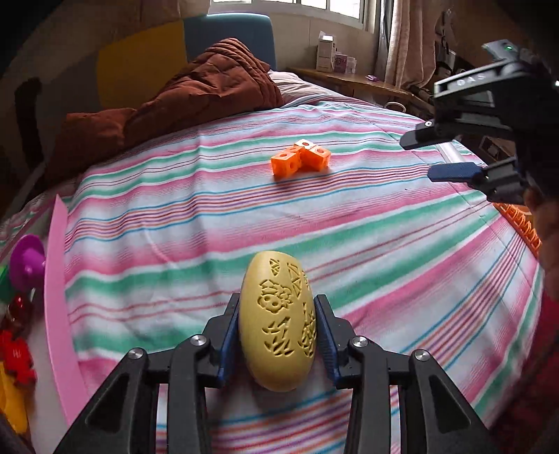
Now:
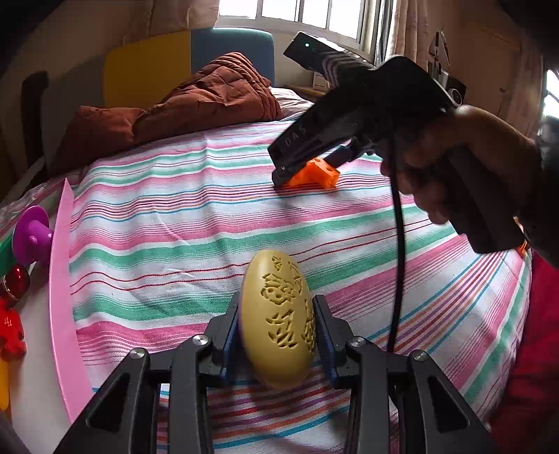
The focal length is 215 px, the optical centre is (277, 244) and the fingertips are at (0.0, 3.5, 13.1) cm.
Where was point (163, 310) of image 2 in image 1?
[153, 343]
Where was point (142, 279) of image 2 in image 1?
[132, 309]
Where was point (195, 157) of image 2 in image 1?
[187, 158]
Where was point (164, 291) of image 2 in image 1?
[154, 322]
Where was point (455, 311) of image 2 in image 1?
[465, 324]
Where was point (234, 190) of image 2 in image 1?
[226, 197]
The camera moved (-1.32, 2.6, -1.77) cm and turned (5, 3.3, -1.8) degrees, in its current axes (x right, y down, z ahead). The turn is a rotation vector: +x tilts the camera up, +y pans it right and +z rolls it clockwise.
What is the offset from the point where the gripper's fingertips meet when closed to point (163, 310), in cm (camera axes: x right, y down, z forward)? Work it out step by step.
In image 1: (153, 343)
Lens distortion: too large to triangulate
Depth by eye ≈ 11.1 cm
Right of the camera ≈ -6.8 cm
Down from the camera ≈ 3.9 cm
Offset = (right, down, depth) - fingertips = (-6.8, 3.9, 11.1) - (0.0, 3.5, 13.1) = (-6.8, 0.4, -2.0) cm
Would the fingertips close on that exact spot? no
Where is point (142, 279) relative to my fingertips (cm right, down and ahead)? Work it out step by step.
In image 1: (132, 309)
Lens distortion: too large to triangulate
Depth by eye ≈ 12.3 cm
Right of the camera ≈ -9.1 cm
Down from the camera ≈ 2.4 cm
Offset = (right, down, depth) - fingertips = (-9.1, 2.4, 12.3) - (0.0, 3.5, 13.1) = (-9.1, -1.1, -0.8) cm
Would the fingertips close on that exact spot? no
